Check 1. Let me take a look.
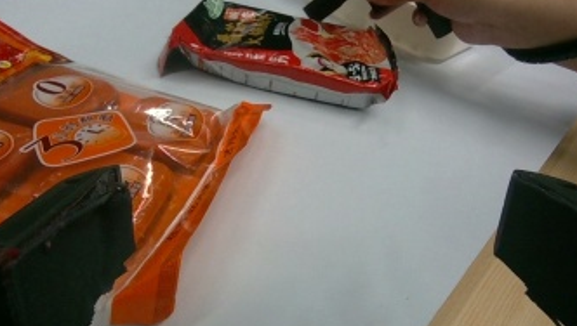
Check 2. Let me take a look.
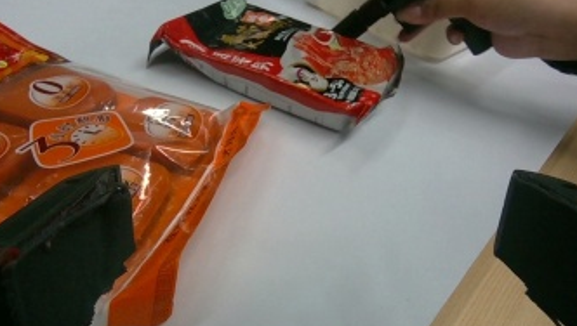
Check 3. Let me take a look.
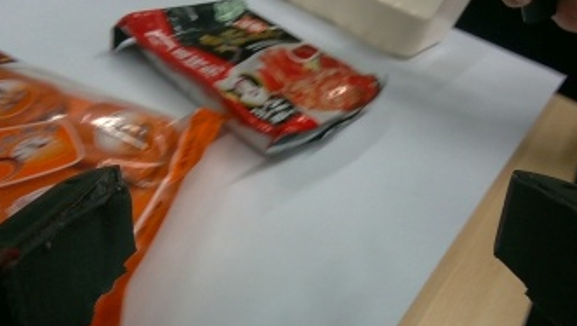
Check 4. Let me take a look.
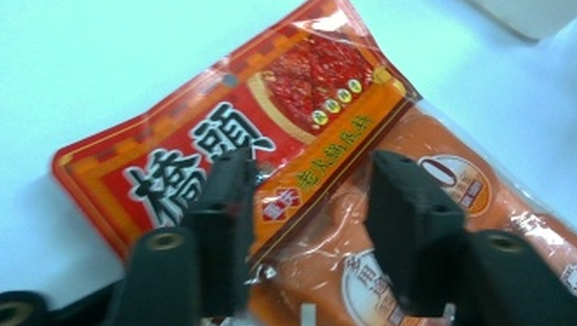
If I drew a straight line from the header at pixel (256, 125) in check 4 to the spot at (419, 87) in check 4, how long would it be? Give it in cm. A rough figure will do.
12 centimetres
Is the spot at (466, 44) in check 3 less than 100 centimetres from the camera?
yes
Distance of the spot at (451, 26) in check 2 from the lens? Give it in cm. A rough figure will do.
36 centimetres
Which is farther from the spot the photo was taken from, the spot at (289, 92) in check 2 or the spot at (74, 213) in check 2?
the spot at (289, 92) in check 2
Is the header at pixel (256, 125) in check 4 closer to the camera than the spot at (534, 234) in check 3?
no
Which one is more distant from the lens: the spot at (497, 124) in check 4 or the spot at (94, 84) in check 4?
the spot at (497, 124) in check 4
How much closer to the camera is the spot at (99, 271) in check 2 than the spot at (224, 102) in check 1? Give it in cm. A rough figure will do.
23 centimetres
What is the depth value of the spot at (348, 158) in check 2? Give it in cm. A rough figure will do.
27 centimetres
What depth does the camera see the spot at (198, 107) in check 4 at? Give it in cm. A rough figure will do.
17 centimetres
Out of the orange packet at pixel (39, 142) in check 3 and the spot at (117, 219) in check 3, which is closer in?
the spot at (117, 219) in check 3
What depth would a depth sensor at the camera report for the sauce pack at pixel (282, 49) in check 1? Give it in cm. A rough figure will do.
34 centimetres
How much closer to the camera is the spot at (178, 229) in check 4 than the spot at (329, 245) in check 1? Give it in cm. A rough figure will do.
14 centimetres
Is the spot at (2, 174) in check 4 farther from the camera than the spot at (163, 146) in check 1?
no
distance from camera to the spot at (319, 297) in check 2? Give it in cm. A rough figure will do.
18 centimetres
